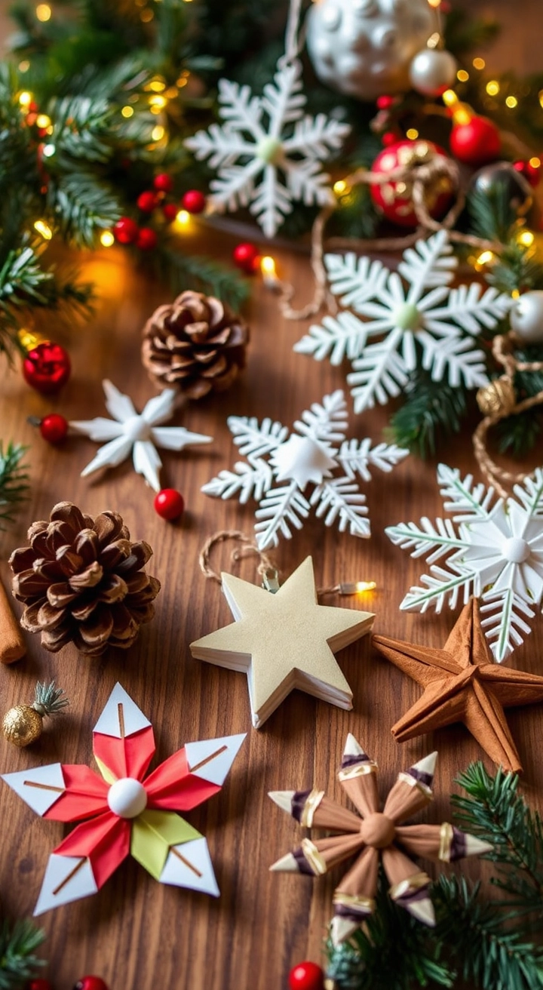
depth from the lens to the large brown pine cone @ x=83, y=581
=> 559 millimetres
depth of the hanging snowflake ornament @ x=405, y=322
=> 656 millimetres
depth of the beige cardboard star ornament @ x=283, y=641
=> 589 millimetres
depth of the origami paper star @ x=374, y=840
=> 541 millimetres
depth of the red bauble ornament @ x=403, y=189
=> 699 millimetres
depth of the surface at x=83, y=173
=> 684 millimetres
